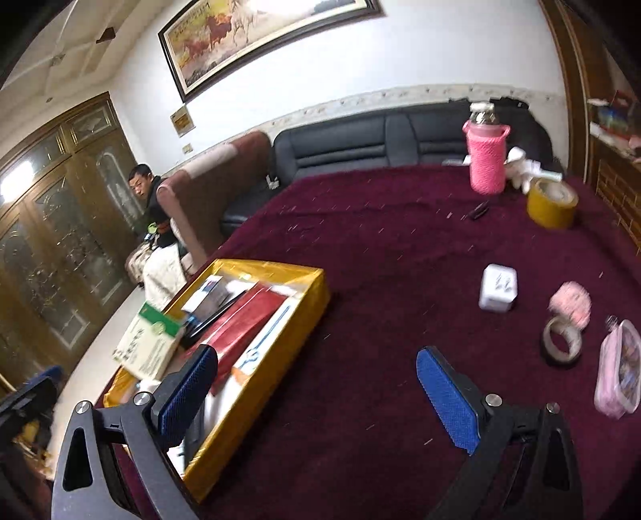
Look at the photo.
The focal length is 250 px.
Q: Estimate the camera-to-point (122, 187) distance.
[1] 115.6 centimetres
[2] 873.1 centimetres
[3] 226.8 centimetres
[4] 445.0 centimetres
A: [3]
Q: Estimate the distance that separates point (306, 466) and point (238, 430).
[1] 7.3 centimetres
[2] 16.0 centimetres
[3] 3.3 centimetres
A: [1]
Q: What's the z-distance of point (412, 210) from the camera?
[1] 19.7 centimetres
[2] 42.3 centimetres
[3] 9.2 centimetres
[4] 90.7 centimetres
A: [2]
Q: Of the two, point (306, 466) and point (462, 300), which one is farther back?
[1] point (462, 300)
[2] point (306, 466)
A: [1]
